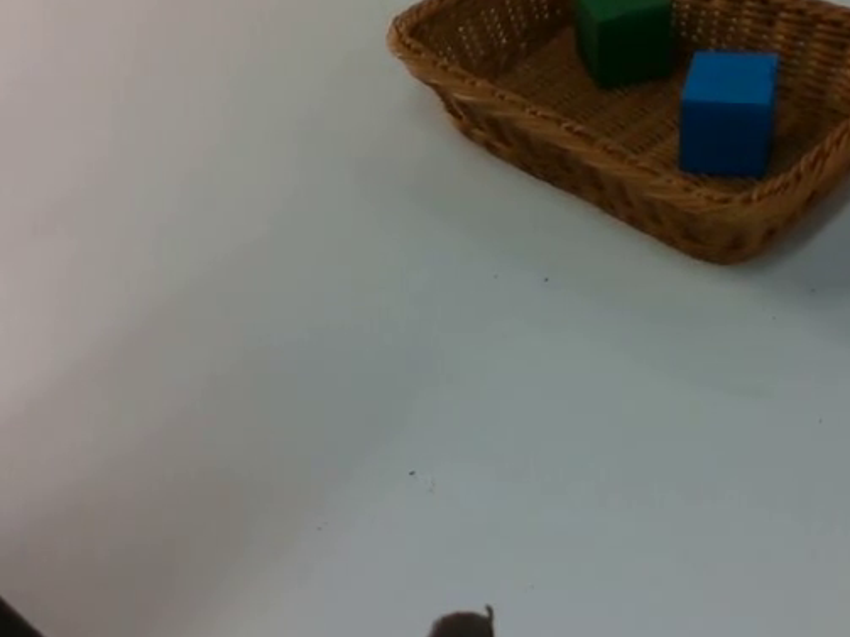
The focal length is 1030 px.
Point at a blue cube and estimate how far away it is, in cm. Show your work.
Pixel: (730, 90)
Endpoints: (722, 174), (731, 52)
Apparent size = sqrt((731 - 722)**2 + (174 - 52)**2) = 122 px
True size ~ 6.8 cm
Depth = focal length * true size / apparent size = 1030 * 6.8 / 122 = 57.4 cm
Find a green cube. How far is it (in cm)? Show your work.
Pixel: (621, 10)
Endpoints: (576, 37), (672, 18)
Apparent size = sqrt((672 - 576)**2 + (37 - 18)**2) = 98 px
True size ~ 6.5 cm
Depth = focal length * true size / apparent size = 1030 * 6.5 / 98 = 68.3 cm
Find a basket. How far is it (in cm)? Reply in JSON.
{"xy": [490, 43], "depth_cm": 69.2}
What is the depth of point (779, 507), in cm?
46.7
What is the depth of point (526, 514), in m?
0.476
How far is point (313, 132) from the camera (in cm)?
69.4
